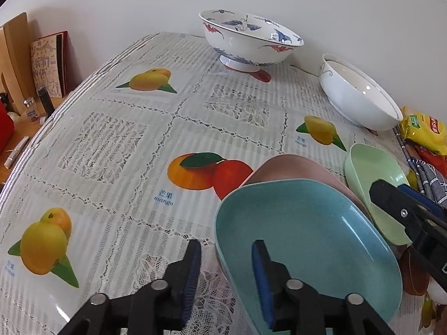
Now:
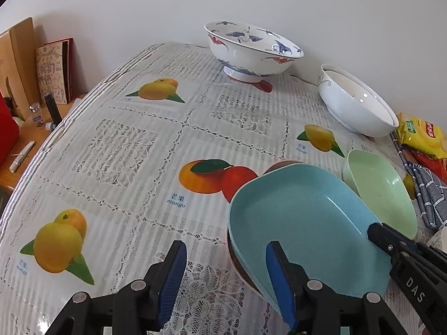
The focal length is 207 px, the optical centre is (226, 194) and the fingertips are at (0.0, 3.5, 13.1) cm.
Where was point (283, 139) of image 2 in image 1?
[281, 131]
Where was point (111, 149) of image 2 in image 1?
[98, 144]
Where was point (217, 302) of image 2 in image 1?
[206, 308]
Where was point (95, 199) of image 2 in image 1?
[80, 197]
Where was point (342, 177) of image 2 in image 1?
[344, 173]
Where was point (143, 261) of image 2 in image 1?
[128, 263]
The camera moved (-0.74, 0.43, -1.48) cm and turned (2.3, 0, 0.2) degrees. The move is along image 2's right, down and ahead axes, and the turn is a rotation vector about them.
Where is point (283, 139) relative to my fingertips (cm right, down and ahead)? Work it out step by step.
In image 1: (281, 131)
Lens distortion: small
With the camera's turn undone = (281, 131) rotated by (-2.3, 0, -0.2) degrees = (280, 140)
Parallax in x = 280 - 283 = -3 px, too small to triangulate
Estimated depth ≈ 25.6 cm
Right of the camera ≈ 7.4 cm
Down from the camera ≈ -7.1 cm
From the fingertips = (right, down, depth) - fingertips = (7.4, -7.1, 25.6) - (0.0, 3.5, 13.1) = (7.4, -10.6, 12.5) cm
Between the fingers? no
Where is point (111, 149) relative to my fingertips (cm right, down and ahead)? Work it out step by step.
In image 1: (98, 144)
Lens distortion: too large to triangulate
Estimated depth ≈ 19.5 cm
Right of the camera ≈ -12.4 cm
Down from the camera ≈ -4.8 cm
From the fingertips = (right, down, depth) - fingertips = (-12.4, -4.8, 19.5) - (0.0, 3.5, 13.1) = (-12.4, -8.3, 6.4) cm
Between the fingers? no
